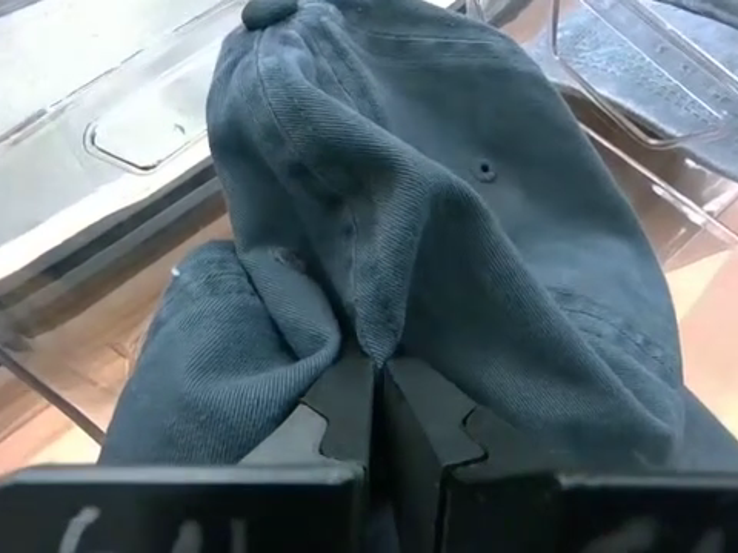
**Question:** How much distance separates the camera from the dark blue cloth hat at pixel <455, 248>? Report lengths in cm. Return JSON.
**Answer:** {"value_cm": 10.7}

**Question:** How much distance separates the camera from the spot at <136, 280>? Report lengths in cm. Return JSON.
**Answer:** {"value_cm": 21.1}

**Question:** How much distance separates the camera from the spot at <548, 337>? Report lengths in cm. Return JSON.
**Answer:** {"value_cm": 10.6}

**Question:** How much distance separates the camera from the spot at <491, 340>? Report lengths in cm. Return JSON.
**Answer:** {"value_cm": 10.9}

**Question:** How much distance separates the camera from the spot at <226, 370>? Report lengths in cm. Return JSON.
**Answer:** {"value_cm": 9.3}

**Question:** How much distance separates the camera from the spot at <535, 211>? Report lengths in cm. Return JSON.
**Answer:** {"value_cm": 14.7}

